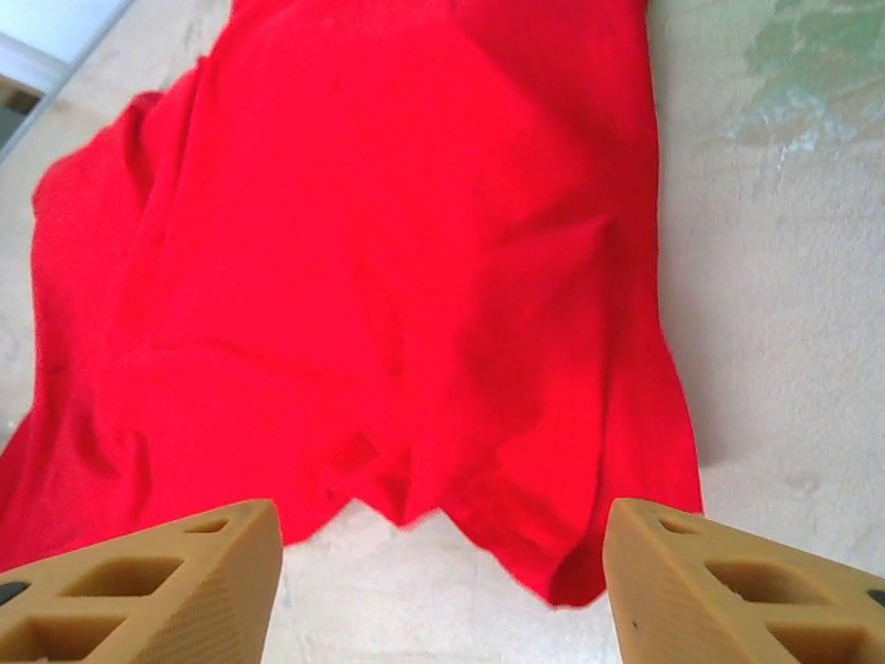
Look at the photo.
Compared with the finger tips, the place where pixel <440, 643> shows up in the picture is lower.
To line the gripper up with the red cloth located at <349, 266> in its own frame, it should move 51 millimetres to the left and 28 millimetres down.
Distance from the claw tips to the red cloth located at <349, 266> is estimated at 212 millimetres.
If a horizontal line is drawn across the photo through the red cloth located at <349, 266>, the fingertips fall below it.
